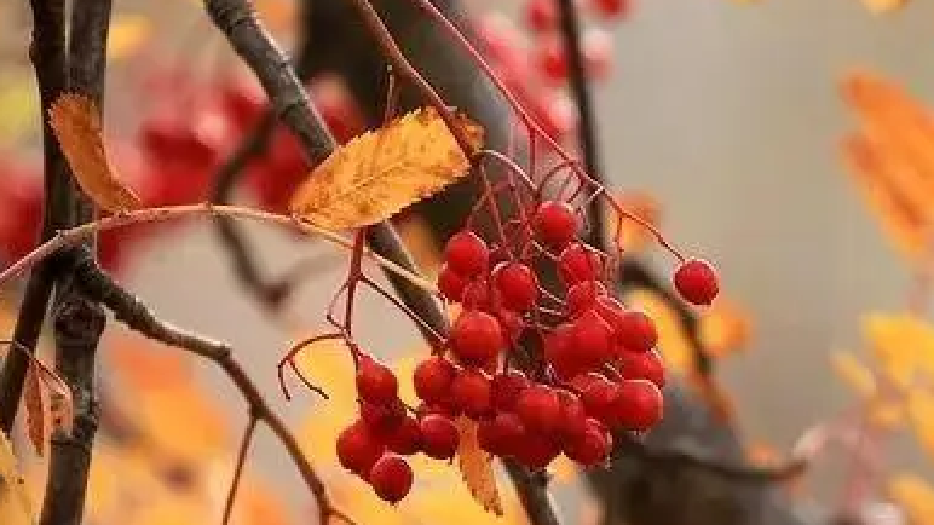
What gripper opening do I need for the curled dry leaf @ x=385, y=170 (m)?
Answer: about 0.013 m
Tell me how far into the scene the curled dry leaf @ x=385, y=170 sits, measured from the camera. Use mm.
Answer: about 493 mm
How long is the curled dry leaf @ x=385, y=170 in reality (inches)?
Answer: about 1.3 in
